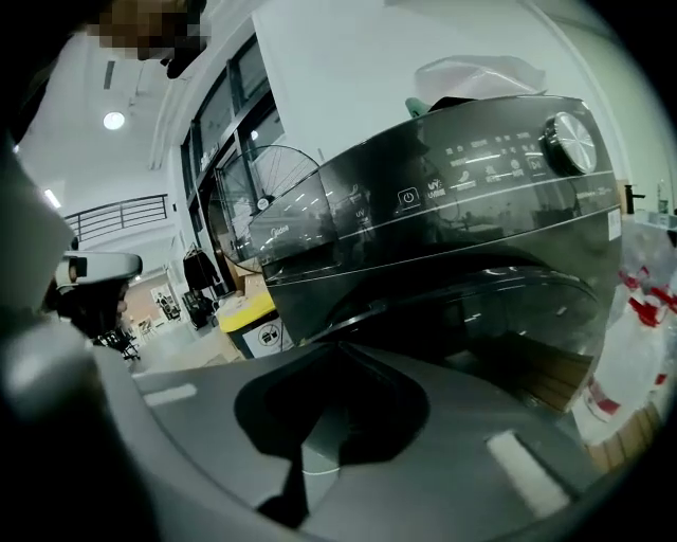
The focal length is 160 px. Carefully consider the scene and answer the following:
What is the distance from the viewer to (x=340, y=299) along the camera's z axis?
0.217 m

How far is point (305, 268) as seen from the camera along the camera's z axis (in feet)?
0.777

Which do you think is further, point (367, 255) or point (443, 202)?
point (367, 255)

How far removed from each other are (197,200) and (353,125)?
3618 mm

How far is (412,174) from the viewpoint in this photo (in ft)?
0.434

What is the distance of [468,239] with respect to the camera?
124 mm

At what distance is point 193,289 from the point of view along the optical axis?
254.8 cm

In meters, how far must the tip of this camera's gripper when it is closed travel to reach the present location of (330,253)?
0.120

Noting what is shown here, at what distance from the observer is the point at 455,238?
129 mm

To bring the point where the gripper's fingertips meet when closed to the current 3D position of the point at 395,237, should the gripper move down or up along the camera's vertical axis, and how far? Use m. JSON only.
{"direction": "up", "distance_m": 0.082}

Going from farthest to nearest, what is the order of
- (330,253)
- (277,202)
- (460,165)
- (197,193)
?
(197,193), (277,202), (330,253), (460,165)

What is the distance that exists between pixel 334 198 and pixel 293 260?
11.9cm

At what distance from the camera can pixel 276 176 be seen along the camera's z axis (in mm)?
1156

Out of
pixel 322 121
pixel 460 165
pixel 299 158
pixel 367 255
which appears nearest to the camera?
pixel 460 165

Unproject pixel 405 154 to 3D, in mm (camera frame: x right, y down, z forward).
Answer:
(65, -108, 129)

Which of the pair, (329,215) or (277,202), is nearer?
(329,215)

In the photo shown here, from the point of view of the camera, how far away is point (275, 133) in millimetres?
1410

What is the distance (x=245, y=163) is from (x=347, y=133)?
1.460 meters

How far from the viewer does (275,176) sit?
45.75 inches

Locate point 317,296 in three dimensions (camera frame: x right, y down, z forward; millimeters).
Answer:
(-31, 47, 239)

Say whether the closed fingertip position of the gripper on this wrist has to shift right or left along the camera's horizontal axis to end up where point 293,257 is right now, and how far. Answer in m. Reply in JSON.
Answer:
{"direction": "left", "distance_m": 0.063}

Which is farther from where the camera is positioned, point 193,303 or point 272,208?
point 193,303

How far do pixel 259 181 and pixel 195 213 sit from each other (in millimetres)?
2795

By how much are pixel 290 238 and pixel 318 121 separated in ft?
3.567

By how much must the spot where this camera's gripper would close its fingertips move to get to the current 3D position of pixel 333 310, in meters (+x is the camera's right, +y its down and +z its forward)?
(0.001, 0.012, 0.123)

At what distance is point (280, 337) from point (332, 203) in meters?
0.809

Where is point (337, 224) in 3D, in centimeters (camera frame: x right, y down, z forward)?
(0.0, -4.9, 18.8)
